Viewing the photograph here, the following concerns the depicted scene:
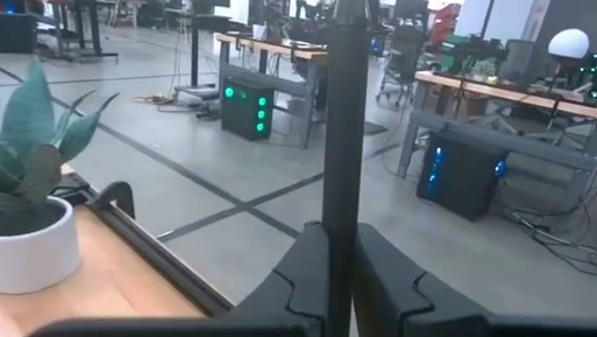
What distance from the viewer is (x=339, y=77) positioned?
3.77 inches

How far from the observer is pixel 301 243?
0.09 metres

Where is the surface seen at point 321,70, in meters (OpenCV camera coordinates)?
(0.206, -0.862, 3.382)

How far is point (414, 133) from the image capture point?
118.25 inches

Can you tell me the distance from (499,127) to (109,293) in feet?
9.62

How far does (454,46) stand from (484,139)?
0.82m

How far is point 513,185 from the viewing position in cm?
271.1

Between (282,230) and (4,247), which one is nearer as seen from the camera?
(4,247)

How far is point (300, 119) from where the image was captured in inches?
144.75

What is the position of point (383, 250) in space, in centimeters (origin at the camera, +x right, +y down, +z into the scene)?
(2.0, 1.9, 8.7)

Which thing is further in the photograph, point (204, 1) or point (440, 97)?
point (204, 1)

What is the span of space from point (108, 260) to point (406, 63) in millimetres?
4003

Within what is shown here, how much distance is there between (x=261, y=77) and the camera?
11.785 ft

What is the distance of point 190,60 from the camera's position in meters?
5.12

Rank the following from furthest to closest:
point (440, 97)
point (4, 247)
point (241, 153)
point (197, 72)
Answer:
point (197, 72) → point (241, 153) → point (440, 97) → point (4, 247)

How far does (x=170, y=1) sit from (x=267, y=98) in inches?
114.97

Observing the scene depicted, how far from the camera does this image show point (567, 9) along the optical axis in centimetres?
319.8

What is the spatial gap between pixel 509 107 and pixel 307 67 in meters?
1.72

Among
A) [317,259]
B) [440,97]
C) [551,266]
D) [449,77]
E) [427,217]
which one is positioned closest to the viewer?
[317,259]

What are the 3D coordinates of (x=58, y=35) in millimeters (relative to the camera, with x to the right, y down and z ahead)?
(-3490, -1929, 5559)

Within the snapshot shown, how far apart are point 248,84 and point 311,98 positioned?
60.0 centimetres

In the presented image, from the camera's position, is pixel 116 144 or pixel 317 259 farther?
pixel 116 144

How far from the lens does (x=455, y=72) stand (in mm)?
2797
